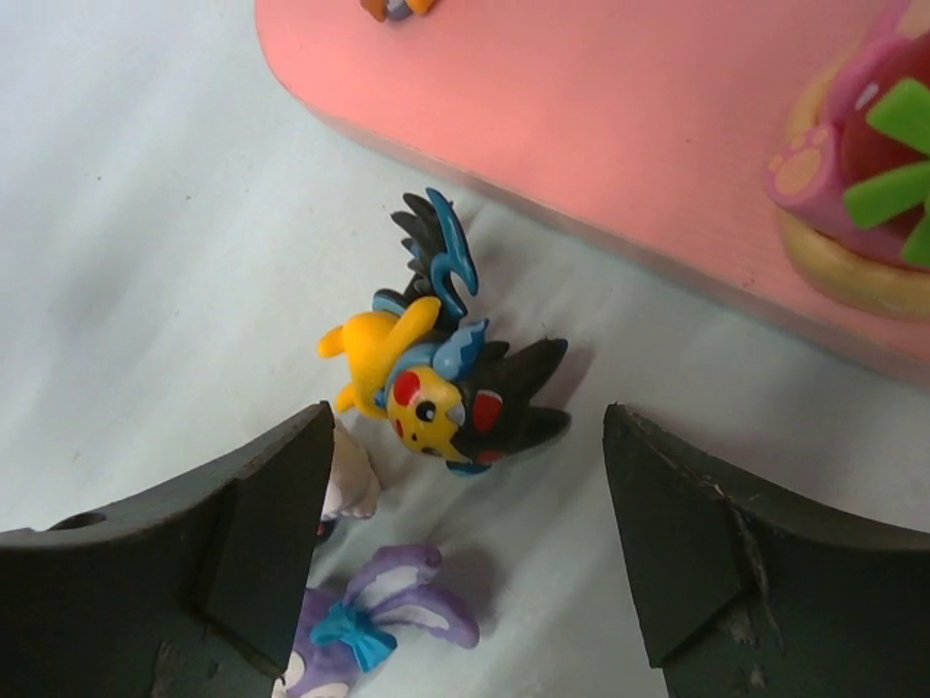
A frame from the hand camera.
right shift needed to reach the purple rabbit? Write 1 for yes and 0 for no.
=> 0
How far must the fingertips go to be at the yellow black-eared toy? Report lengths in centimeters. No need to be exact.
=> 2 centimetres.
